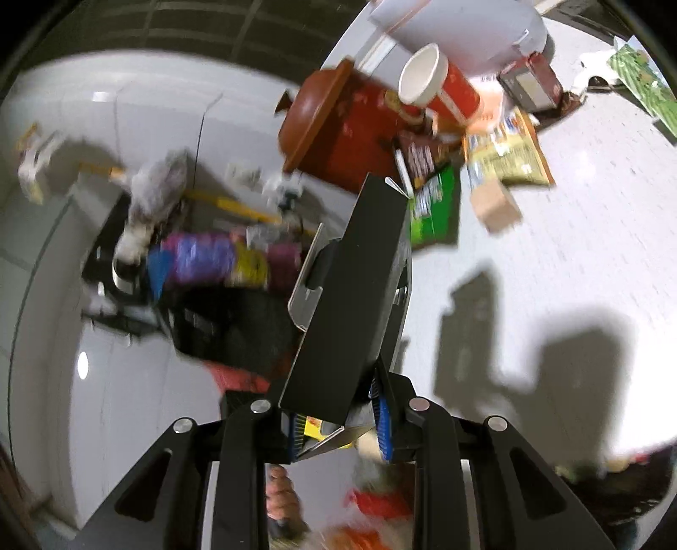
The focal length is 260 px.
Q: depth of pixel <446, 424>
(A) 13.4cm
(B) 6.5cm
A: B
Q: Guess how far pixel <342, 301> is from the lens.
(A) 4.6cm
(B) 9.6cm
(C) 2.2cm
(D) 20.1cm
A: B
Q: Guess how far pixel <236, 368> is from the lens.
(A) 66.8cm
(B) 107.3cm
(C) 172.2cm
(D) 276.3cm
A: A
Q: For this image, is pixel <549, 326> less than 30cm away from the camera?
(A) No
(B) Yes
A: B
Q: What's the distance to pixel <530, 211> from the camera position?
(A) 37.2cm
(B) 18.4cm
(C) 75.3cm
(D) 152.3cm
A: B
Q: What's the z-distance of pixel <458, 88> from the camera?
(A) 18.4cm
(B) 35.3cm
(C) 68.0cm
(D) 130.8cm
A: A
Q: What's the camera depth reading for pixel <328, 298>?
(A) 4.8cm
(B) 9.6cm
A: B
